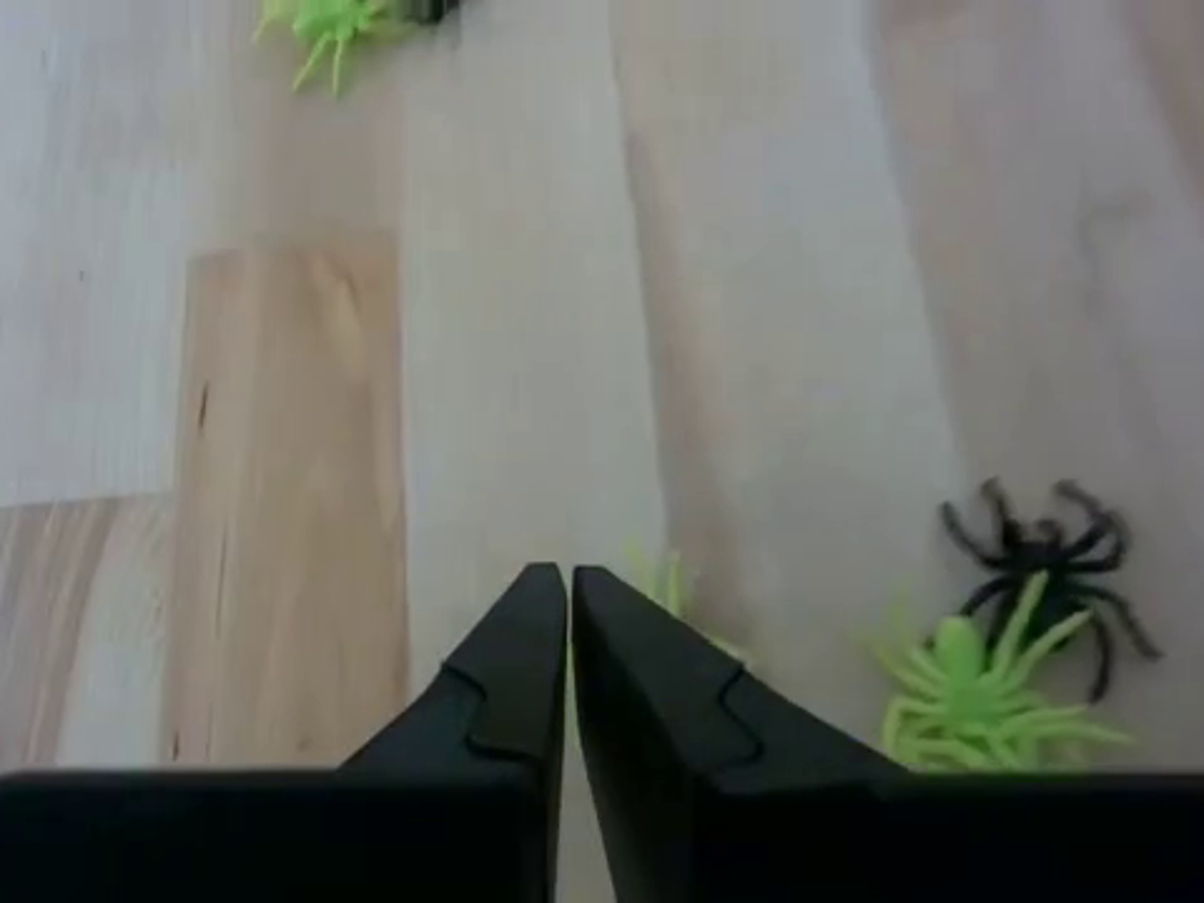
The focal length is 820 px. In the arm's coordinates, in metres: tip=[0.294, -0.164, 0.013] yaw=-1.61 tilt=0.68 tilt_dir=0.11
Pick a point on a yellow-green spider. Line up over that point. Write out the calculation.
Yellow-green spider: pixel (670, 583)
Going straight down, the gripper lands at: (573, 620)
Error right in the picture ≈ 0.016 m
Error up in the picture ≈ 0.006 m
Picture right, in the arm's axes = (cos(yaw), sin(yaw)) = (cos(-1.61), sin(-1.61)) = (-0.039, -0.999)
Picture up, in the arm's axes = (-sin(yaw), cos(yaw)) = (0.999, -0.039)
Move = error right * picture right + error up * picture up = 0.016 * (-0.039, -0.999) + 0.006 * (0.999, -0.039) = (0.005, -0.016) m
Goal = tip + move = (0.294, -0.164) + (0.005, -0.016) = (0.299, -0.180) m
Length of the move = sqrt(0.005^2 + (-0.016)^2) = 0.017 m
Lined up to begin with (within 0.02 m)? 0.017 < 0.02, so yes
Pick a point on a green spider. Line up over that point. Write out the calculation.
Green spider: pixel (989, 678)
Going straight down, the gripper lands at: (573, 620)
Error right in the picture ≈ 0.058 m
Error up in the picture ≈ -0.010 m
Picture right, in the arm's axes = (cos(yaw), sin(yaw)) = (cos(-1.61), sin(-1.61)) = (-0.039, -0.999)
Picture up, in the arm's axes = (-sin(yaw), cos(yaw)) = (0.999, -0.039)
Move = error right * picture right + error up * picture up = 0.058 * (-0.039, -0.999) + (-0.010) * (0.999, -0.039) = (-0.012, -0.058) m
Goal = tip + move = (0.294, -0.164) + (-0.012, -0.058) = (0.282, -0.222) m
Length of the move = sqrt((-0.012)^2 + (-0.058)^2) = 0.059 m
Lined up to begin with (within 0.02 m)? 0.059 >= 0.02, so no
